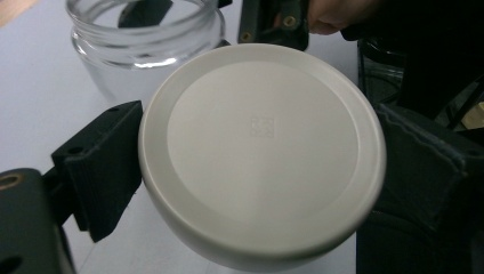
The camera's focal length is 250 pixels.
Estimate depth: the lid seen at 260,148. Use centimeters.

8.3

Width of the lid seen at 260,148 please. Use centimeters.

8.0

